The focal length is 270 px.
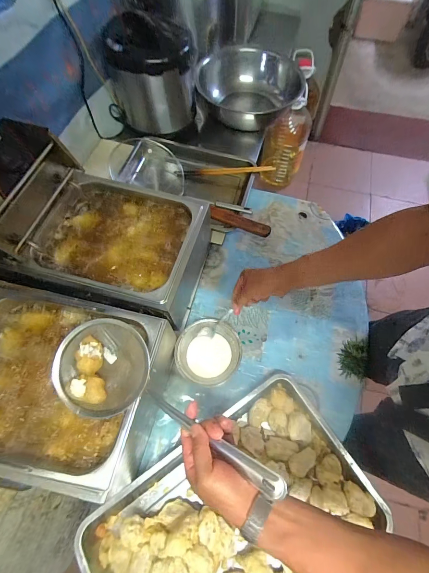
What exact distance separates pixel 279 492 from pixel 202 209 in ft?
1.789

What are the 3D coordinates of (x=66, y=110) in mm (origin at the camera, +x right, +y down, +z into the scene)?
(-415, -502, 804)

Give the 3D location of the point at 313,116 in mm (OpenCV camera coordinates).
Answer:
(718, -1223, 1887)

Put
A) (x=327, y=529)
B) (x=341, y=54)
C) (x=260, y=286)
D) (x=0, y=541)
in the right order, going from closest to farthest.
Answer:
1. (x=327, y=529)
2. (x=260, y=286)
3. (x=0, y=541)
4. (x=341, y=54)

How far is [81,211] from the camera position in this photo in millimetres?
676

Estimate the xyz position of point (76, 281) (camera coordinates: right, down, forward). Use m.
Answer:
(-0.269, -0.012, 0.568)

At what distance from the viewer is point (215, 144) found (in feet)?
3.537

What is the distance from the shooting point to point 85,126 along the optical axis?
34.63 inches

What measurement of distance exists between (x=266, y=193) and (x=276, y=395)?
1.999 feet

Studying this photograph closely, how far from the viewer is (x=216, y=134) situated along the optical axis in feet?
3.373

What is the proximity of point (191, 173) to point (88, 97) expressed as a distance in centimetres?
39.7

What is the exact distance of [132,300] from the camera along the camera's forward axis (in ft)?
1.819

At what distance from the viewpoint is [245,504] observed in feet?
1.051

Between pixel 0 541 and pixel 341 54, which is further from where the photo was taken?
pixel 341 54

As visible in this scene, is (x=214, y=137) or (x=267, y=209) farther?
(x=214, y=137)

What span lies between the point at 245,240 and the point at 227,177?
22.7 centimetres

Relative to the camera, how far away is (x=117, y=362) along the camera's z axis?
0.489 meters

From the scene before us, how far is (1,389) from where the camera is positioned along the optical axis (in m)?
0.505

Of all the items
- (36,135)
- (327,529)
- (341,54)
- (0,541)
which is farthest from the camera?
(341,54)

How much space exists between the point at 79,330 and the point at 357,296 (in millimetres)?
664

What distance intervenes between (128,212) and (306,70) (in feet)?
4.607

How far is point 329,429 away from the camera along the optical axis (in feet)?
1.879

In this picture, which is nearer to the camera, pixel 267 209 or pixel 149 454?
pixel 149 454
